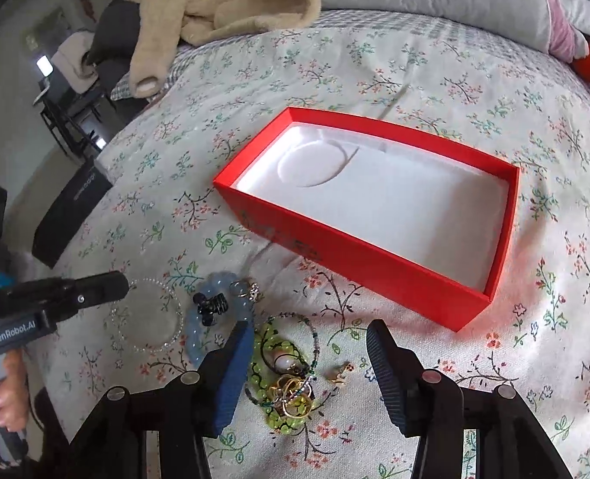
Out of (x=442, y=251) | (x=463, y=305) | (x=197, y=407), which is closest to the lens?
(x=197, y=407)

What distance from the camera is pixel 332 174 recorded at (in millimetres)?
177

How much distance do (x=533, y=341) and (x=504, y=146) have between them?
0.191 meters

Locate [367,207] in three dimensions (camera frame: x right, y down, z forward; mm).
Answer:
(43, -19, 152)

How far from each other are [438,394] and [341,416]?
85 mm

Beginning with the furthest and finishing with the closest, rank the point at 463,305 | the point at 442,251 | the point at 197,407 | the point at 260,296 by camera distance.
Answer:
the point at 260,296 > the point at 442,251 > the point at 463,305 > the point at 197,407

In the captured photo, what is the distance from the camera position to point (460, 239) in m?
0.123

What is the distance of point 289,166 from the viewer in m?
0.193

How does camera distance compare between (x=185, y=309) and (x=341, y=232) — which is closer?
(x=341, y=232)

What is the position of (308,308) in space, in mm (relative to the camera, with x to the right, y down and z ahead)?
(8, 43, 164)

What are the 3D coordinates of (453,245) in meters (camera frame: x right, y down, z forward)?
(0.083, 0.002, 0.122)

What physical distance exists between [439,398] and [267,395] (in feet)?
0.356

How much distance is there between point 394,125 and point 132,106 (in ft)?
2.849

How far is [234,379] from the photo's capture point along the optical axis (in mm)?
83

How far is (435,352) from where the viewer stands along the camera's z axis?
4.93 inches

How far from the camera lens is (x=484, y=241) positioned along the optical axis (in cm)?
11.3

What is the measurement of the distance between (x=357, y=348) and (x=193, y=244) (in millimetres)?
162

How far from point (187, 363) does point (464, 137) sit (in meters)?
0.310

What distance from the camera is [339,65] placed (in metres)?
0.337

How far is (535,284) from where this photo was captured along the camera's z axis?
12.2 cm

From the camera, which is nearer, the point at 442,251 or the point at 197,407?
the point at 197,407

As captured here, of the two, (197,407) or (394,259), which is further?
(394,259)

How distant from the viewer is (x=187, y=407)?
0.060m
